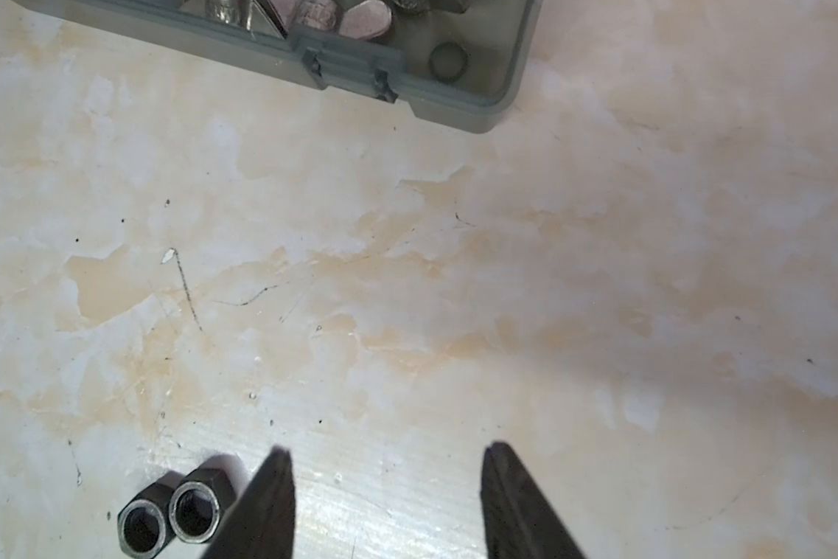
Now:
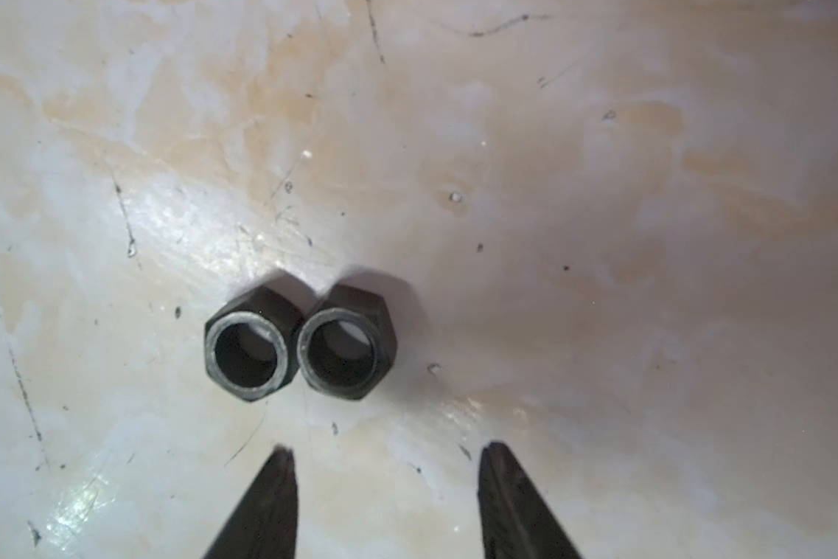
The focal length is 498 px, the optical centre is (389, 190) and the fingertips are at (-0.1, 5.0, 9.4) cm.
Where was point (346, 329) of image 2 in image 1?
[198, 494]
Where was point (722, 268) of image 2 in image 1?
[401, 397]
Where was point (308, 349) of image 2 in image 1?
[176, 515]
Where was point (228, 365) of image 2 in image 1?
[133, 540]
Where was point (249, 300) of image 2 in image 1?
[143, 492]
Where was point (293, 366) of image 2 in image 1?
[169, 529]
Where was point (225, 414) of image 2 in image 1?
out of view
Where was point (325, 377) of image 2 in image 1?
[188, 531]
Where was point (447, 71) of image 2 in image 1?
[234, 326]
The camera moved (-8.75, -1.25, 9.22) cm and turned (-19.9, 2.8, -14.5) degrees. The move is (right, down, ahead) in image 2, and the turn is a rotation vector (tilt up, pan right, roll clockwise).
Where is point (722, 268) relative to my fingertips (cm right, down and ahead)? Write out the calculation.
Same point in image 1: (401, 397)
Lens distortion: small
Without the rotation = (401, 397) rotated by (19.9, -2.8, 14.5) degrees = (349, 209)
Parallax in x = 349 - 722 = -373 px
Pixels from centre = 349 - 389 = -40 px
Depth = (focal length · move right - pixels from centre · move ahead) / parallax = (498 · (-8.75) - (-40) · 9.22) / (-373) = (-4357.5 - (-368.8)) / (-373) = -3988.7 / (-373) = 10.7 cm
Right of the camera = (x - centre x) · depth / focal length = (722 - 389) · 10.7 / 498 = 7.2 cm
Down from the camera = (y - centre y) · depth / focal length = (268 - 190) · 10.7 / 498 = 1.7 cm
Offset = (right, down, depth) - fingertips = (7.2, 1.7, 10.7) - (-0.1, 5.0, 9.4) = (7.3, -3.3, 1.3) cm
Would closing now pinch that exact spot? no
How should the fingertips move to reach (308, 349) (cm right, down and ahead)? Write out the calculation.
Same point in image 1: (176, 515)
Lens distortion: small
Without the rotation = (176, 515) rotated by (19.9, -2.8, 14.5) degrees = (129, 257)
Parallax in x = 129 - 308 = -179 px
Pixels from centre = 129 - 389 = -260 px
Depth = (focal length · move right - pixels from centre · move ahead) / parallax = (498 · (-8.75) - (-260) · 9.22) / (-179) = (-4357.5 - (-2397.2)) / (-179) = -1960.3 / (-179) = 11.0 cm
Right of the camera ≈ -1.8 cm
Down from the camera ≈ 3.3 cm
Offset = (right, down, depth) - fingertips = (-1.8, 3.3, 11.0) - (-0.1, 5.0, 9.4) = (-1.7, -1.7, 1.6) cm
Would closing now pinch that exact spot? no
